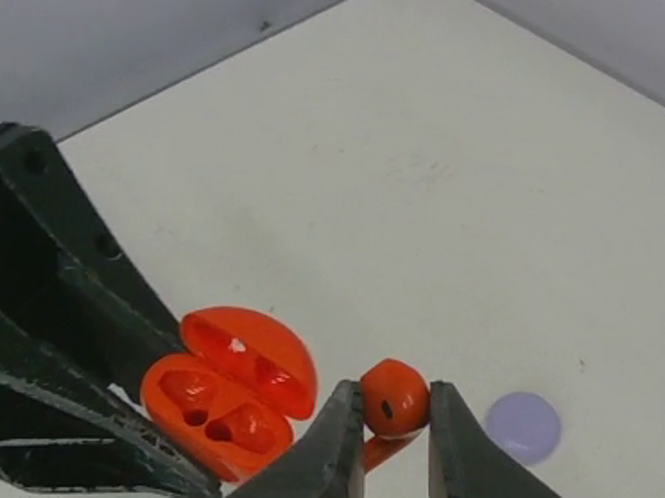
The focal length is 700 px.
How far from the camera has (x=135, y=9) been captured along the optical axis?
30.07 inches

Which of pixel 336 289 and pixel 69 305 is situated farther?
pixel 336 289

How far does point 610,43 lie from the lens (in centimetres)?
70.6

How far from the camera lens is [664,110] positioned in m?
0.661

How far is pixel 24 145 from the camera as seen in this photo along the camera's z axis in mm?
222

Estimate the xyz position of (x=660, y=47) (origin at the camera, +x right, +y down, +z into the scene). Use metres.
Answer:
(0.316, -0.195, 0.659)

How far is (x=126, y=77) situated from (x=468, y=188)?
412 millimetres

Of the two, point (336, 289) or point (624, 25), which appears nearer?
point (336, 289)

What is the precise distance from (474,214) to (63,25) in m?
0.443

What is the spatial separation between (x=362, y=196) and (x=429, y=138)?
9.5 cm

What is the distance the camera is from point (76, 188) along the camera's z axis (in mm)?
232

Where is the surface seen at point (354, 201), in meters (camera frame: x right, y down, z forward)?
(0.020, -0.040, 0.610)

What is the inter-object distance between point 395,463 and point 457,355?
9.6cm

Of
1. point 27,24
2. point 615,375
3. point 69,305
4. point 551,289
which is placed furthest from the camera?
point 27,24

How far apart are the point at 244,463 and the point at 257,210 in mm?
429

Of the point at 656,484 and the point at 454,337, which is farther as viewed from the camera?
the point at 454,337

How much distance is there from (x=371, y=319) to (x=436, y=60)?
33.1 centimetres

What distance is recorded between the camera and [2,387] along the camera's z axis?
226mm

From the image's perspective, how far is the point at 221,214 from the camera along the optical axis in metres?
0.611

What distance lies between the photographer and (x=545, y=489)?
8.4cm

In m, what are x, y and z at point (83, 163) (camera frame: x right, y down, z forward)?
(-0.224, -0.075, 0.666)

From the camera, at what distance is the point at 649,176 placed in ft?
1.980

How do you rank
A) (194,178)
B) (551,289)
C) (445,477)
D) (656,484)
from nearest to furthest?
(445,477) → (656,484) → (551,289) → (194,178)
